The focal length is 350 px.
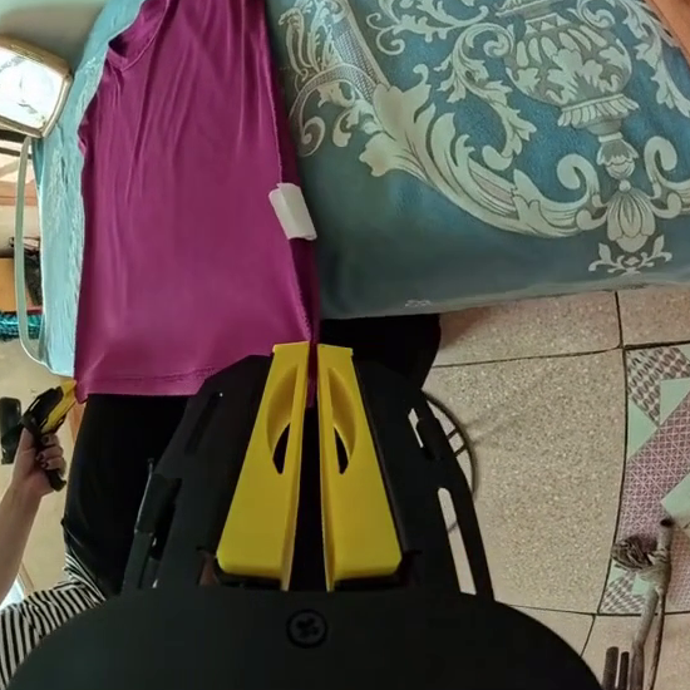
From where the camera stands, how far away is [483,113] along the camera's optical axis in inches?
5.90

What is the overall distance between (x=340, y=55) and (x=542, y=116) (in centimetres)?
14.0

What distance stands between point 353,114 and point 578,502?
72.5cm

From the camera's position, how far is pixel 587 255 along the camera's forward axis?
162mm

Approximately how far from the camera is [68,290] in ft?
2.16

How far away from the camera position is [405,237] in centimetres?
19.2

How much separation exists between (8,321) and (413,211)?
284.6 centimetres

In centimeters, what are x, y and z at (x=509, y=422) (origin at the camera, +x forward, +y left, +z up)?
(62.8, -32.0, -14.5)

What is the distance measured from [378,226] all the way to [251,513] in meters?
0.17

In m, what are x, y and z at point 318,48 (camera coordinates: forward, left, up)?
(0.206, 0.014, 0.220)

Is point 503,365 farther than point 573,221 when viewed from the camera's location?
Yes

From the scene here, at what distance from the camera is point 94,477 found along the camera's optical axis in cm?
35.1

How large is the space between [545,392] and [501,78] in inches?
22.37

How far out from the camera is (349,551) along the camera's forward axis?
0.198 feet

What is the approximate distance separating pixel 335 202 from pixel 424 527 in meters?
0.19

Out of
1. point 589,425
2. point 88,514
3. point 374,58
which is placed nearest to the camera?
point 374,58

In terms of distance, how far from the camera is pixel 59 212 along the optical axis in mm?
706

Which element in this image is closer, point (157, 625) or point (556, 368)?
point (157, 625)

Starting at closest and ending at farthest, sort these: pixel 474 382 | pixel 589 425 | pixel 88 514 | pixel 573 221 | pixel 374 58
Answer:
pixel 573 221
pixel 374 58
pixel 88 514
pixel 589 425
pixel 474 382

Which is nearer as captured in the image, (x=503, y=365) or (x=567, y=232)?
(x=567, y=232)

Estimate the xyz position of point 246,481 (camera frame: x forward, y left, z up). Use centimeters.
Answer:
(7.1, 2.1, -3.0)

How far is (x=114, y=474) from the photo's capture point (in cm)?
35.6

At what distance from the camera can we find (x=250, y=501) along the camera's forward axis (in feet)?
0.22
